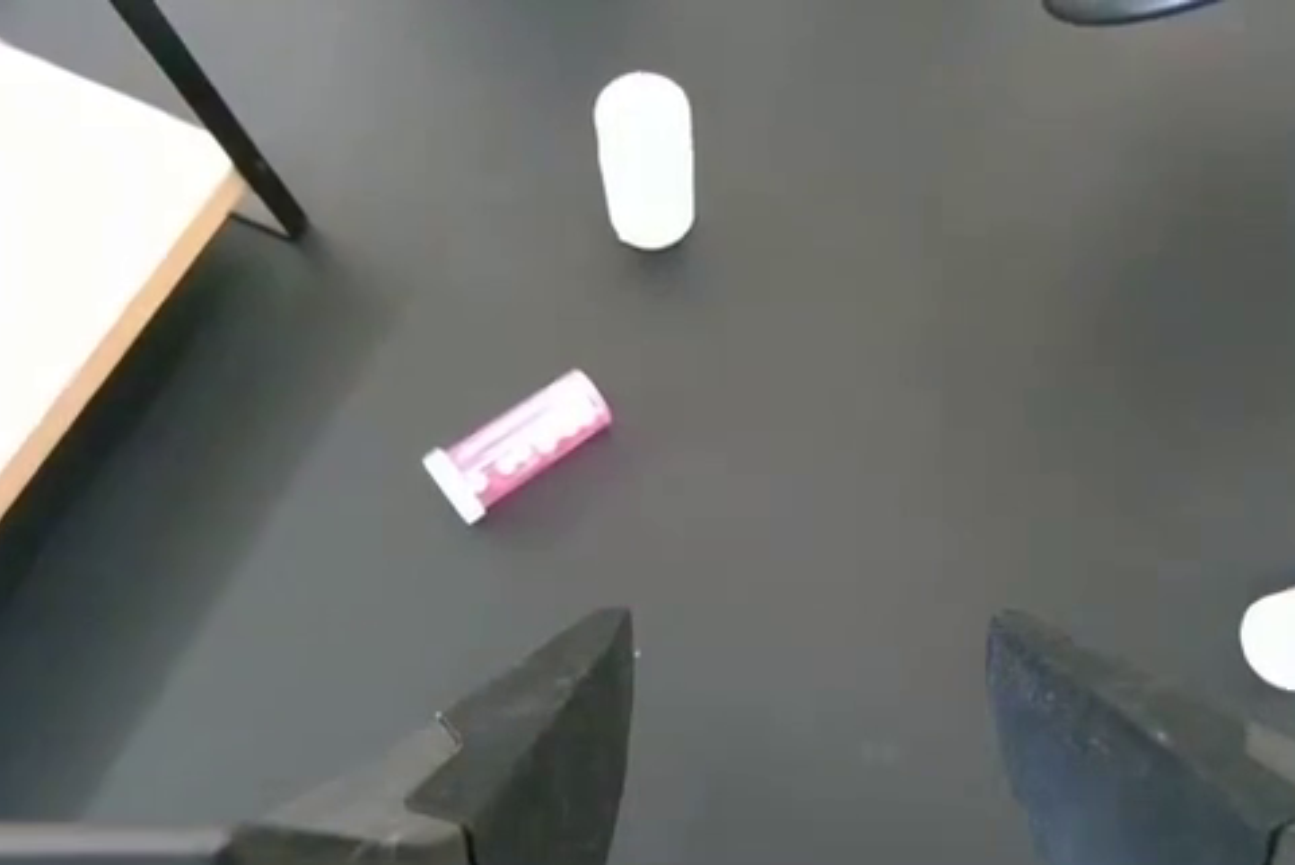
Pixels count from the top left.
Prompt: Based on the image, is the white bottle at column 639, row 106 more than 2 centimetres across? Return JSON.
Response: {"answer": true}

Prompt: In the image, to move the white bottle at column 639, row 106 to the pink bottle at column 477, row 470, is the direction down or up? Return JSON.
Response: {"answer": "down"}

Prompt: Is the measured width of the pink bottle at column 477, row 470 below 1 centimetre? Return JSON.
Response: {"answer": false}

